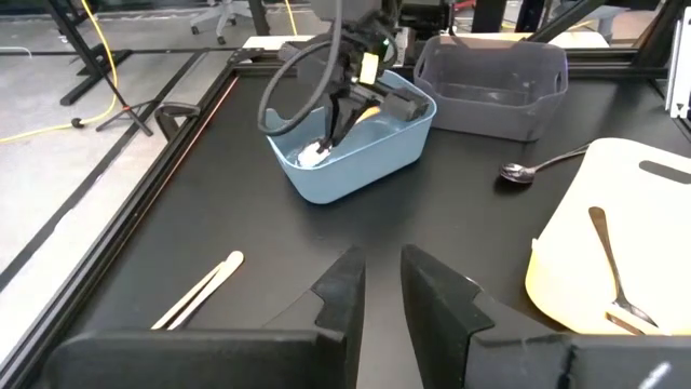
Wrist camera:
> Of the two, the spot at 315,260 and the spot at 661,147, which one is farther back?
spot at 661,147
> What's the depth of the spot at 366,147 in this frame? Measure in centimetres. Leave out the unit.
38.5
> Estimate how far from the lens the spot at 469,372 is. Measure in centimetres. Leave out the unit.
5.9
